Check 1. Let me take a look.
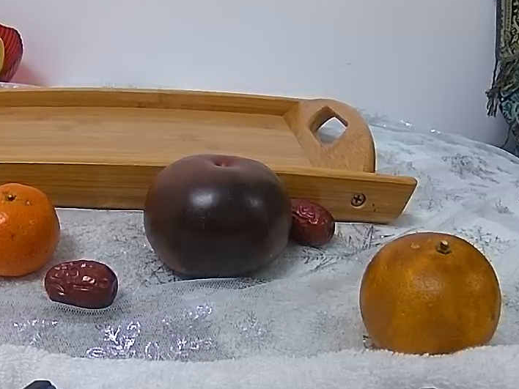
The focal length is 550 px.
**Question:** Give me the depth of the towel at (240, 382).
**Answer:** Maybe 0.156 meters.

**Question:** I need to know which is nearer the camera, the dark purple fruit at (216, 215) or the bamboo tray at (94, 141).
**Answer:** The dark purple fruit, it seems.

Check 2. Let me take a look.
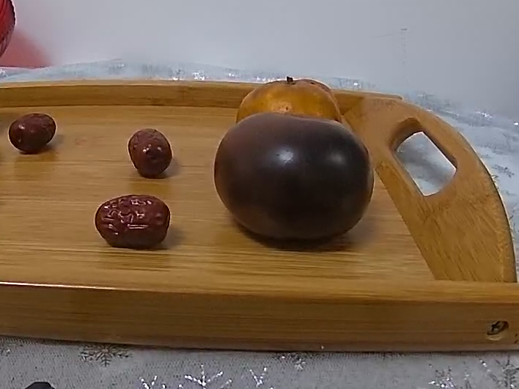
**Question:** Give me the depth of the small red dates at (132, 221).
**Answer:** Estimated at 0.203 meters.

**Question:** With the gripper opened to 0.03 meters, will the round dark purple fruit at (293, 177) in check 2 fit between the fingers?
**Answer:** no

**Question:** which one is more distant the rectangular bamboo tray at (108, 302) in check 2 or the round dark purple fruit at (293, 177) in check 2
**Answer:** The round dark purple fruit, it's more distant.

